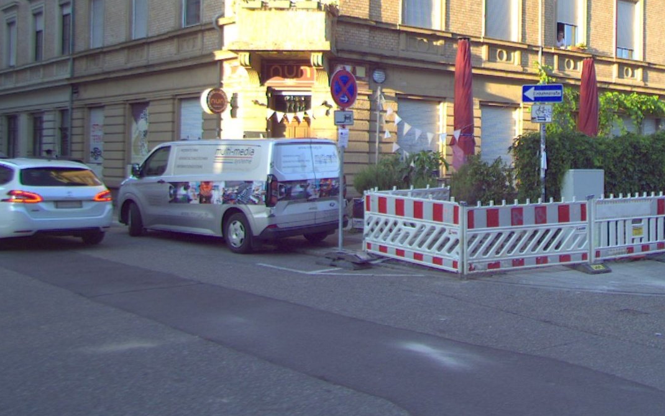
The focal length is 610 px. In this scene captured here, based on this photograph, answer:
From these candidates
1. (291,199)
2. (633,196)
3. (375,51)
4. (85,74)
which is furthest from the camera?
(85,74)

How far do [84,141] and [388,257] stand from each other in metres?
17.5

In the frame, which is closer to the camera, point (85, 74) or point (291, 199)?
point (291, 199)

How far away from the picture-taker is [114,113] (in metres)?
21.6

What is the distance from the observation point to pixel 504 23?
18.4 metres

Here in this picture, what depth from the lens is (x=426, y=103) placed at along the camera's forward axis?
57.6 ft

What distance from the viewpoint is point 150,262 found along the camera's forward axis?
31.2 feet

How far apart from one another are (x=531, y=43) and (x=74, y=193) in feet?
45.7

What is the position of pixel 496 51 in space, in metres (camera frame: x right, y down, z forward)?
(5.08, -4.65, 18.18)

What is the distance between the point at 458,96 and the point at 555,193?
4.08 meters

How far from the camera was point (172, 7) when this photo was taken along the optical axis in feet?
61.6

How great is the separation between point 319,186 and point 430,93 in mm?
7670

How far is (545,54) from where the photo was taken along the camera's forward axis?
18916mm

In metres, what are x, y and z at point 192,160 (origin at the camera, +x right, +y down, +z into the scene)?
(-2.53, -0.85, 11.68)

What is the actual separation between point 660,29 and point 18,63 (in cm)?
2583

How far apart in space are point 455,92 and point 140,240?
718 centimetres

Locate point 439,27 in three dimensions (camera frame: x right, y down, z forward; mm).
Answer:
(3076, -4978, 17049)

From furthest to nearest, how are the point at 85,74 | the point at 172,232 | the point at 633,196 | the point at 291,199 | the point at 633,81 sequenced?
1. the point at 85,74
2. the point at 633,81
3. the point at 172,232
4. the point at 291,199
5. the point at 633,196

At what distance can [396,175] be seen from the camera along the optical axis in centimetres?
1254

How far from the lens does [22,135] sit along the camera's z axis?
91.1ft

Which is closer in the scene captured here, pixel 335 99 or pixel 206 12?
pixel 335 99

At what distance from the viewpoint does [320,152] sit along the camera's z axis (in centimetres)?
1086

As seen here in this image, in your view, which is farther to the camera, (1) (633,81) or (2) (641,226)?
(1) (633,81)
